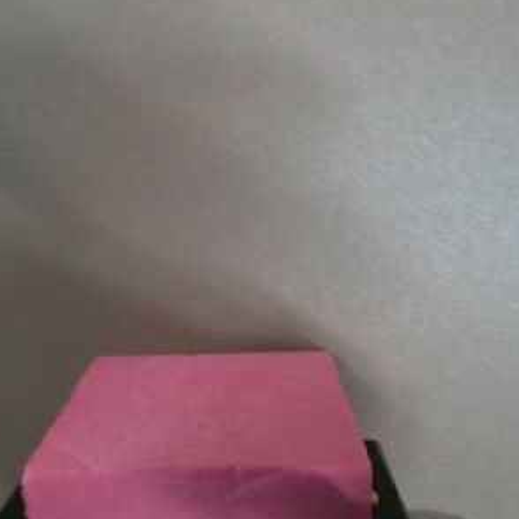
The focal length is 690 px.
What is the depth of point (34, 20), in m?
0.156
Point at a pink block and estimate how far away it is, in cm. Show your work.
Pixel: (196, 488)
Edge pixels: (23, 495), (369, 495)
Size in the image = 369 - 23 = 346 px
True size ≈ 5.9 cm
Depth = focal length × true size / size in the image = 690 × 5.9 / 346 = 11.8 cm
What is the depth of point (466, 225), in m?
0.166
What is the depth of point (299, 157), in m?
0.162
